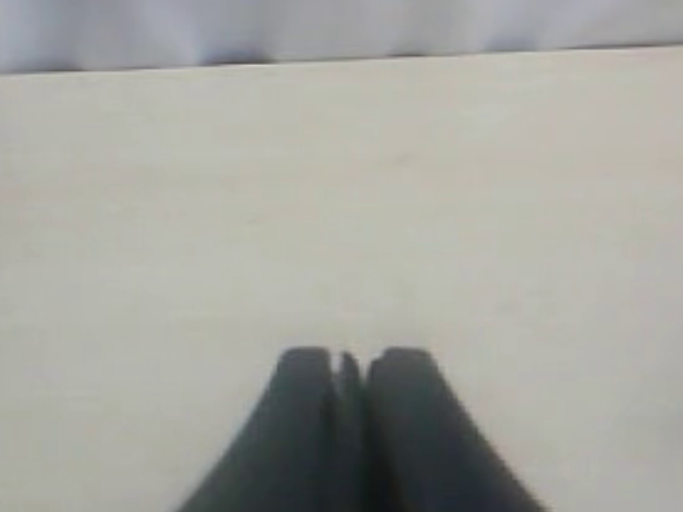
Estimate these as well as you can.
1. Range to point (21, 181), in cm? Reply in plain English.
Estimated at 60.1 cm.
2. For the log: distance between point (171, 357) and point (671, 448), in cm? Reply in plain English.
It's about 18.7 cm.
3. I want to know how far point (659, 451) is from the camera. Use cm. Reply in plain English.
40.8 cm from the camera.
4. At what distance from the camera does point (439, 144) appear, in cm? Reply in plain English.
I'd estimate 60.3 cm.
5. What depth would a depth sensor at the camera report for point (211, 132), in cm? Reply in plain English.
I'd say 63.1 cm.
